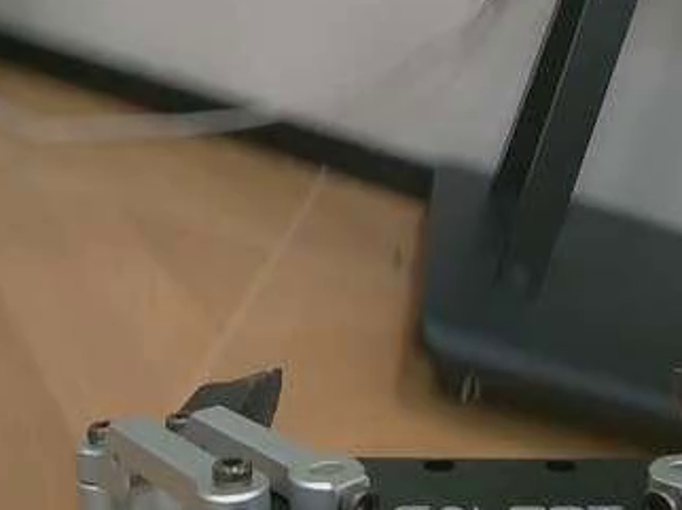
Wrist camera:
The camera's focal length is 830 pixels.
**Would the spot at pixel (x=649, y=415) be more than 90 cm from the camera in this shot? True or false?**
false

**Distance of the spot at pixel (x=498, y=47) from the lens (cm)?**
The depth is 100.2 cm.

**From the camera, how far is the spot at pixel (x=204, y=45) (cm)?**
Its depth is about 107.1 cm.

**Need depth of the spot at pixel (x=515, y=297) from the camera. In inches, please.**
28.9 in or so.

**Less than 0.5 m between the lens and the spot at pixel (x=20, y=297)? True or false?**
false

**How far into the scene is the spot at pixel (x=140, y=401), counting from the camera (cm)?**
It's 63.0 cm away.

